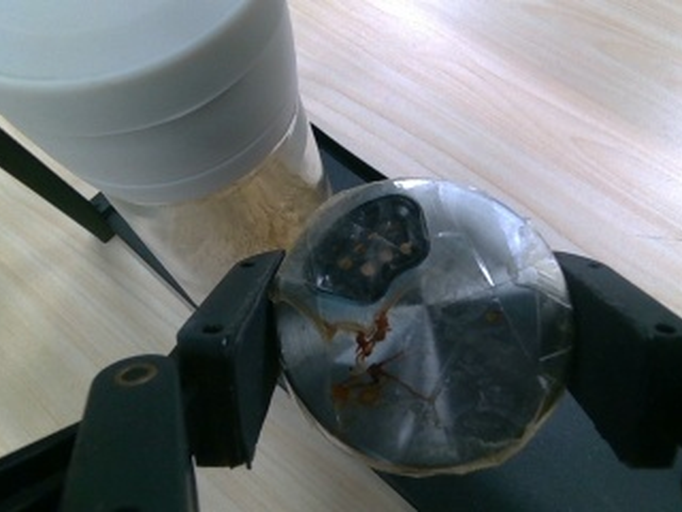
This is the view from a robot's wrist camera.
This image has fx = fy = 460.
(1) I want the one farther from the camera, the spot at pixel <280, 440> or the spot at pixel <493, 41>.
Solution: spot at pixel <493, 41>
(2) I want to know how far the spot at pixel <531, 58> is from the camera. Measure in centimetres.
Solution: 23.6
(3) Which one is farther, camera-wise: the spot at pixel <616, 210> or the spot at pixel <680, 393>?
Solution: spot at pixel <616, 210>
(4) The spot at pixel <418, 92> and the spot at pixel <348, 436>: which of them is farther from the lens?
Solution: spot at pixel <418, 92>
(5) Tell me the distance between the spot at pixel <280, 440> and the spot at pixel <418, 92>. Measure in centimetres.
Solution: 17.2
